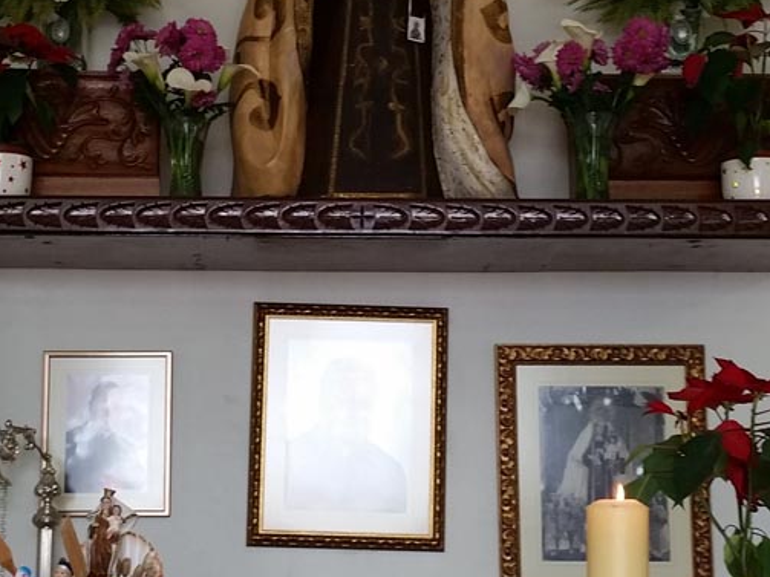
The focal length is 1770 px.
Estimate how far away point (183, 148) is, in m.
3.877
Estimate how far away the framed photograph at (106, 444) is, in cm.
402.7
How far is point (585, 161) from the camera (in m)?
3.877
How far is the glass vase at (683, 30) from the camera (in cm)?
405.1
